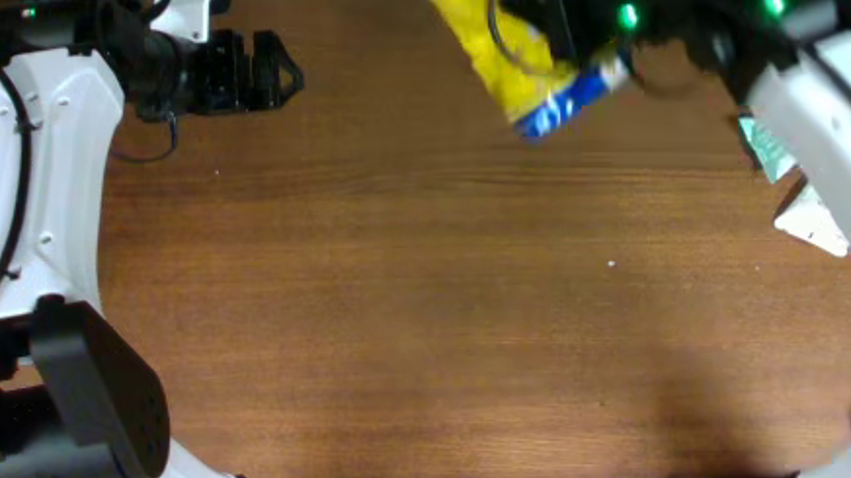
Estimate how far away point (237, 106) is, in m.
0.712
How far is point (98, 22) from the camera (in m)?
0.550
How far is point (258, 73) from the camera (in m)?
0.728
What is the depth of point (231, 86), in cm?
71.2
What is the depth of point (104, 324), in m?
0.446
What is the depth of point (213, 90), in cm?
71.8
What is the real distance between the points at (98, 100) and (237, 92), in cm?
17.7
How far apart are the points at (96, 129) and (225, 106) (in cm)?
18.5
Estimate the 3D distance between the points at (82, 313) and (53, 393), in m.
0.043
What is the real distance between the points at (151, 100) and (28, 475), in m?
0.301
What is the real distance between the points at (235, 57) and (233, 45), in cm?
1.0
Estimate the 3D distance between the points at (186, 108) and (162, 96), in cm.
4.3
